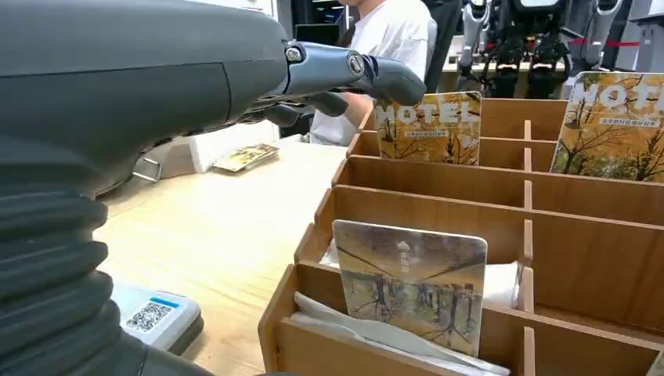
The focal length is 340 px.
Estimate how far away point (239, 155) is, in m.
0.552
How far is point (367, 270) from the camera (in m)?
0.131
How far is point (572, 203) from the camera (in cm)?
16.3
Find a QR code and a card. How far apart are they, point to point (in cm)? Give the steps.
QR code: pixel (153, 312), depth ≈ 20.6 cm
Card: pixel (411, 269), depth ≈ 12.1 cm
Difference in the image plane ≈ 14.5 cm
Depth difference = 20.6 - 12.1 = 8.5 cm
Straight-line distance = √(difference in the image plane² + depth difference²) = √(14.5² + 8.5²) = 16.8 cm
